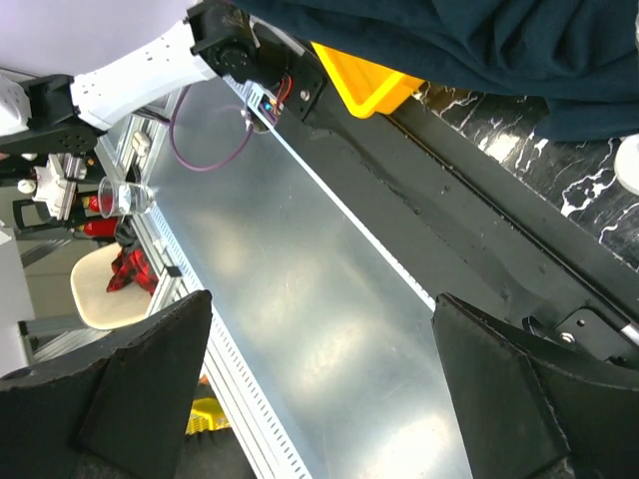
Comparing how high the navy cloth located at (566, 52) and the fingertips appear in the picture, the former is higher.
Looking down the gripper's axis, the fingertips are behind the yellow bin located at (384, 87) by 31.5 cm.
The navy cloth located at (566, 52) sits 25.3 cm from the camera.
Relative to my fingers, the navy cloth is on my right.
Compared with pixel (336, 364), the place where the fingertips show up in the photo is higher.
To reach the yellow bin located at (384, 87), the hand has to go right.
